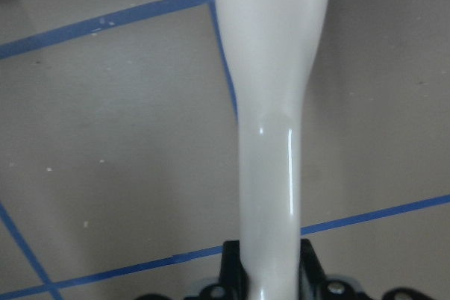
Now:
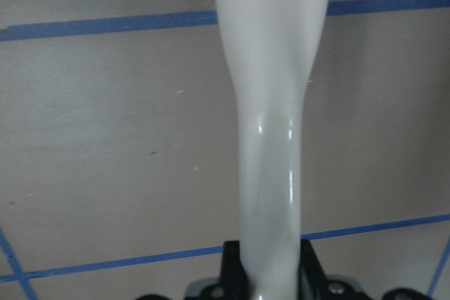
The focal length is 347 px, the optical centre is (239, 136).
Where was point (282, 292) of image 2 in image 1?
moved
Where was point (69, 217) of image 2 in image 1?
[337, 164]
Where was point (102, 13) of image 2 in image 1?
out of view
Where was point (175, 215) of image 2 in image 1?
[442, 152]
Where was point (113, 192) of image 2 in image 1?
[385, 131]
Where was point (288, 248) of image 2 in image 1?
moved
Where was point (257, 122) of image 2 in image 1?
moved
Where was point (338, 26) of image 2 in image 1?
out of view
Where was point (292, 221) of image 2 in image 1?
moved
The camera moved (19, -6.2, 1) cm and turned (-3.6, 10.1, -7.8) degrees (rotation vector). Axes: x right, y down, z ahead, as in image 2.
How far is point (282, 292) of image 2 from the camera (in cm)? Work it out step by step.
Same point in image 1: it moved, so can't triangulate
Depth: about 13.4 cm
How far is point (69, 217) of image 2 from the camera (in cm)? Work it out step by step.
Same point in image 1: (337, 164)
Lens distortion: small
Corrected for the turn = (337, 164) rotated by (3.6, -10.1, 7.8) degrees = (270, 150)
Shift in x = 270 - 69 = 201 px
Pixels from centre = 270 - 239 = 31 px
Depth = (focal length * move right - pixels from centre * move ahead) / shift = (347 * 19 - 31 * 1) / 201 = (6593 - 31) / 201 = 6562 / 201 = 32.6 cm
